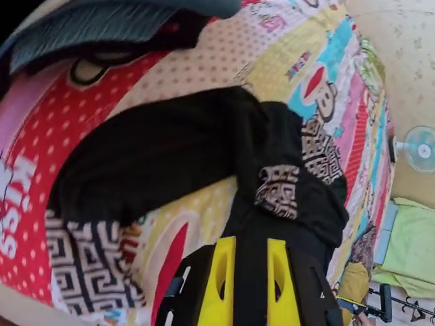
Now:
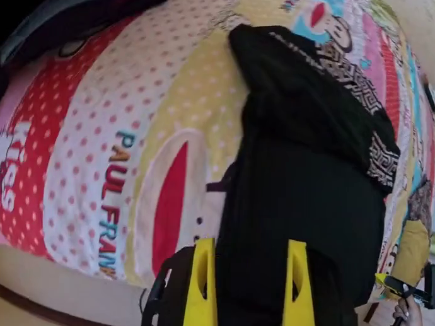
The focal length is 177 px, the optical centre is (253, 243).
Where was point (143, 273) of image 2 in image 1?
[141, 324]
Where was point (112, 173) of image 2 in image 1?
[125, 246]
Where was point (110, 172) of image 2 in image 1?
[124, 245]
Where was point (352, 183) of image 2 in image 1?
[305, 243]
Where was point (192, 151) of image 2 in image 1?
[190, 230]
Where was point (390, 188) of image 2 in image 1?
[335, 243]
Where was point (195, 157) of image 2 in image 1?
[191, 235]
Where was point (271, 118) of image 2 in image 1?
[253, 202]
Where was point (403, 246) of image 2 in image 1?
[343, 283]
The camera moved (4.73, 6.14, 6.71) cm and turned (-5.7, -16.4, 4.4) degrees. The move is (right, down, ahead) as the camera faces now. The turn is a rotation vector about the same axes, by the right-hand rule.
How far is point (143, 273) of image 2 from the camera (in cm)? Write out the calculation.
Same point in image 1: (141, 324)
Lens distortion: too large to triangulate
Depth by eye: about 18.0 cm
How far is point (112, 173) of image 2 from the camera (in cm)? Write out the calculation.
Same point in image 1: (125, 246)
Lens distortion: too large to triangulate
Depth by eye: about 13.2 cm
